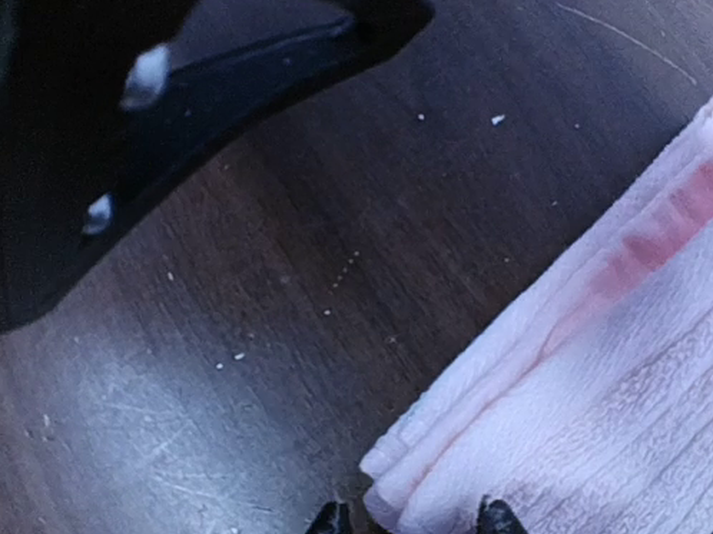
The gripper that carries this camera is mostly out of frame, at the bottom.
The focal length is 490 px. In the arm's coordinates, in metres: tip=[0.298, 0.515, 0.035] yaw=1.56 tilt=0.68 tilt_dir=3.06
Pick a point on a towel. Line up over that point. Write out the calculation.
Towel: pixel (656, 405)
Where the gripper would land: (415, 519)
Error right in the image ≈ 0.057 m
Error up in the image ≈ 0.022 m
Image right, in the arm's axes = (cos(yaw), sin(yaw)) = (cos(1.56), sin(1.56)) = (0.011, 1.000)
Image up, in the arm's axes = (-sin(yaw), cos(yaw)) = (-1.000, 0.011)
Move = error right × image right + error up × image up = 0.057 × (0.011, 1.000) + 0.022 × (-1.000, 0.011) = (-0.021, 0.057) m
New position = tip + move = (0.298, 0.515) + (-0.021, 0.057) = (0.277, 0.572) m
Distance to move = √((-0.021)² + 0.057²) = 0.061 m
Already lined up (within 0.02 m)? 0.061 ≥ 0.02, so no
